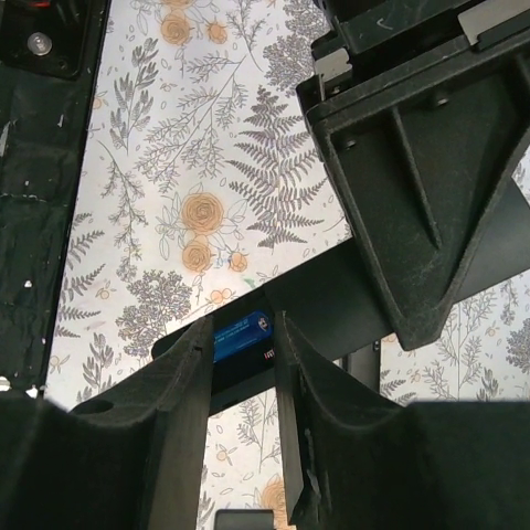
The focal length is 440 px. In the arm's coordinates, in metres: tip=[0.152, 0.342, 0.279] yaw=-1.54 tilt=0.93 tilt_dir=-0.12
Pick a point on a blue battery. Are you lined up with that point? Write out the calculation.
Blue battery: at (243, 331)
Going straight down, the gripper lands at: (236, 322)
Offset right in the picture ≈ 0.003 m
Offset up in the picture ≈ -0.004 m
Picture right, in the arm's axes = (cos(yaw), sin(yaw)) = (cos(-1.54), sin(-1.54)) = (0.031, -1.000)
Picture up, in the arm's axes = (-sin(yaw), cos(yaw)) = (1.000, 0.031)
Move = offset right × picture right + offset up × picture up = 0.003 × (0.031, -1.000) + (-0.004) × (1.000, 0.031) = (-0.004, -0.003) m
New position = tip + move = (0.152, 0.342) + (-0.004, -0.003) = (0.148, 0.339) m
Length of the move = √((-0.004)² + (-0.003)²) = 0.005 m
Lined up (within 0.02 m)? 0.005 < 0.02, so yes
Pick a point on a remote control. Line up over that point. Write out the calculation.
Remote control: at (336, 304)
Going straight down, the gripper lands at: (236, 322)
Offset right in the picture ≈ 0.034 m
Offset up in the picture ≈ 0.007 m
Picture right, in the arm's axes = (cos(yaw), sin(yaw)) = (cos(-1.54), sin(-1.54)) = (0.031, -1.000)
Picture up, in the arm's axes = (-sin(yaw), cos(yaw)) = (1.000, 0.031)
Move = offset right × picture right + offset up × picture up = 0.034 × (0.031, -1.000) + 0.007 × (1.000, 0.031) = (0.008, -0.034) m
New position = tip + move = (0.152, 0.342) + (0.008, -0.034) = (0.160, 0.308) m
Length of the move = √(0.008² + (-0.034)²) = 0.035 m
Lined up to begin with (within 0.02 m)? 0.035 ≥ 0.02, so no
